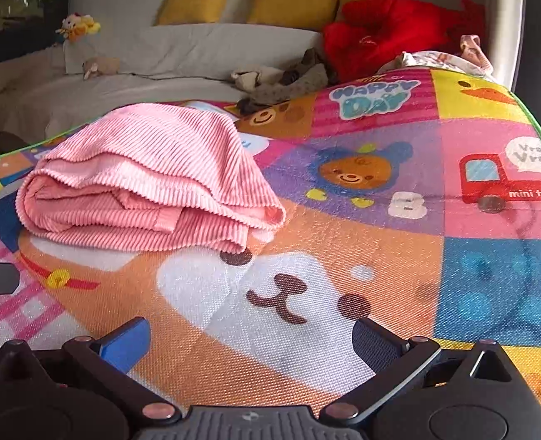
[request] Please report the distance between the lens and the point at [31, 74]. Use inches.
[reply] 58.1
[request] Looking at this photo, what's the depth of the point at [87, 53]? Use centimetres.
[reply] 155.6
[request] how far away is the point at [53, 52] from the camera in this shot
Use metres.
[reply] 1.590
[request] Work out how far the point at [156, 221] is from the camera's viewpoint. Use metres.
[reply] 0.214
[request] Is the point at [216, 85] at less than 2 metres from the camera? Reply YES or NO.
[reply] YES
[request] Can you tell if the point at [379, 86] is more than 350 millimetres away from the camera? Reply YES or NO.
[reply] YES
